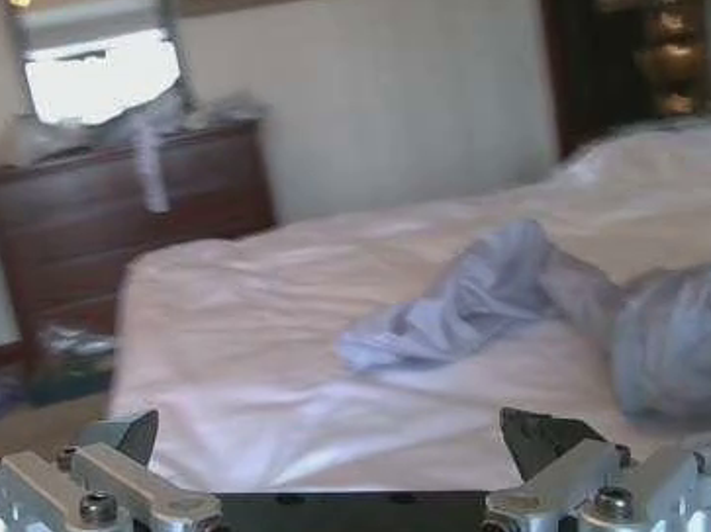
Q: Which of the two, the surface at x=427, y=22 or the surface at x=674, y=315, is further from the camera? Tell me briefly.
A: Farther: the surface at x=427, y=22
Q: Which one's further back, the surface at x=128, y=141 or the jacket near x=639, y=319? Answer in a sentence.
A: The farther one is the surface at x=128, y=141.
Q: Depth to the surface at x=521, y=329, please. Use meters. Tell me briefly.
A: Approximately 0.83 m.
